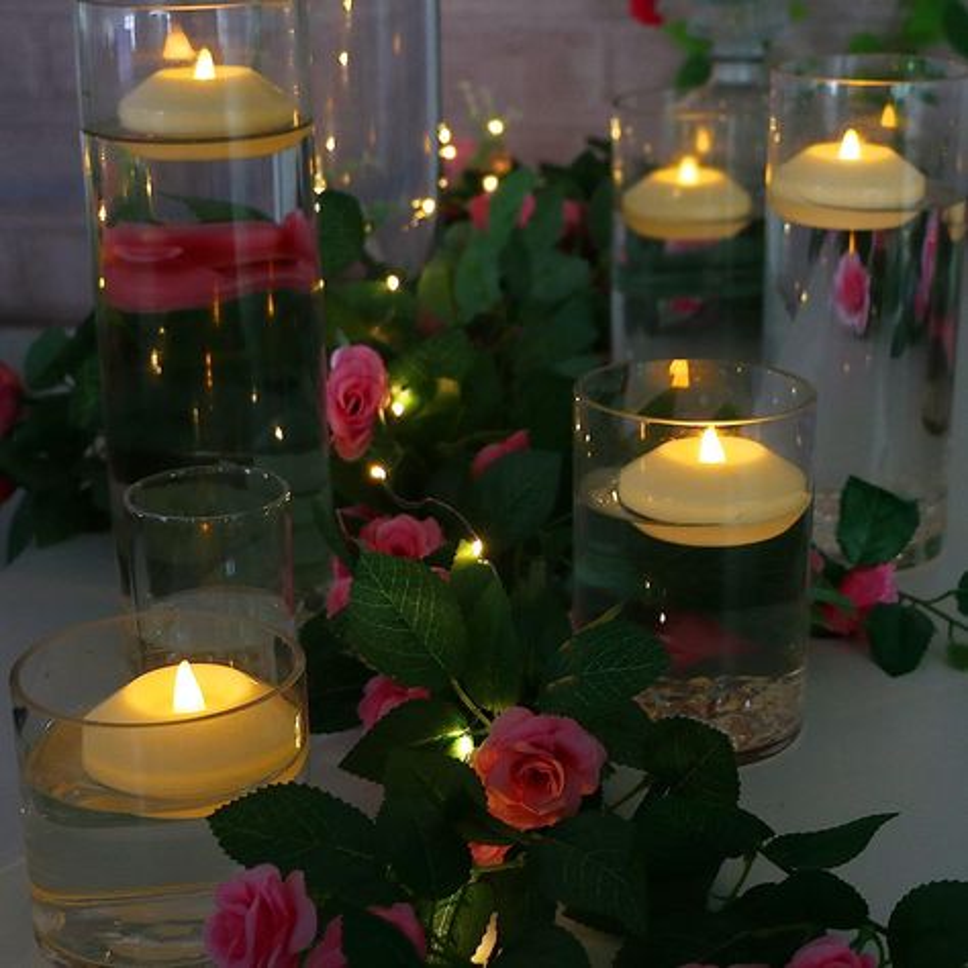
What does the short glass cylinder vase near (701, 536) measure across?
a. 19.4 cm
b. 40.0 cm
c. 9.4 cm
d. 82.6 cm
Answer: c. 9.4 cm
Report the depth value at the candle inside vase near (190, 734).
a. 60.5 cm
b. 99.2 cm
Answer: b. 99.2 cm
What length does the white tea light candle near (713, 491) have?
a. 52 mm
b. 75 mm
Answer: b. 75 mm
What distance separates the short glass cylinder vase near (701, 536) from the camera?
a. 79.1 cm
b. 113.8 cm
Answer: b. 113.8 cm
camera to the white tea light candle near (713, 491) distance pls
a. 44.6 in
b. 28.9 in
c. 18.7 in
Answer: a. 44.6 in
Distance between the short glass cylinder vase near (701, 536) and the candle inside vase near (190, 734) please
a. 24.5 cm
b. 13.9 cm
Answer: a. 24.5 cm
